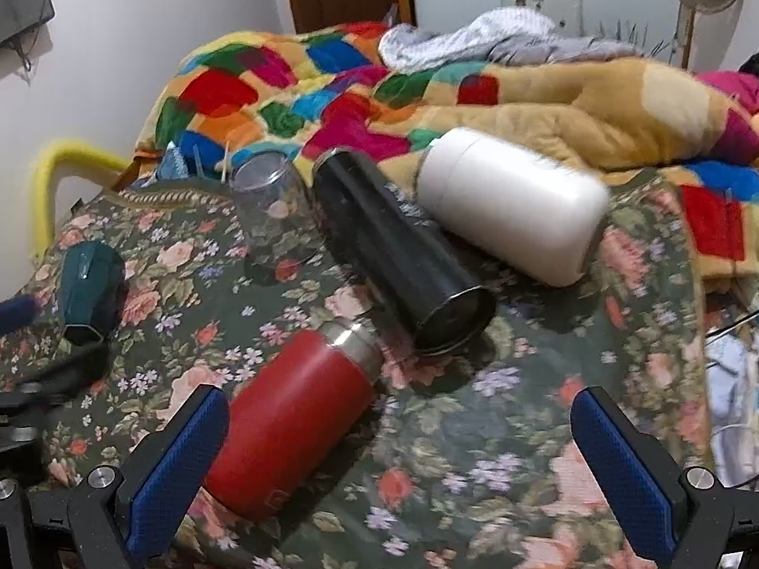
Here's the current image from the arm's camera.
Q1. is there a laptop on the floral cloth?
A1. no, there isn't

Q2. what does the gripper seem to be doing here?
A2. it seems to be reaching toward some bottles and cups lying on a floral cloth.

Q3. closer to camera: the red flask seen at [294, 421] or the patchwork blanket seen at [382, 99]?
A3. The red flask

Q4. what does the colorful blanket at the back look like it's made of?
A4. soft, plush fabric

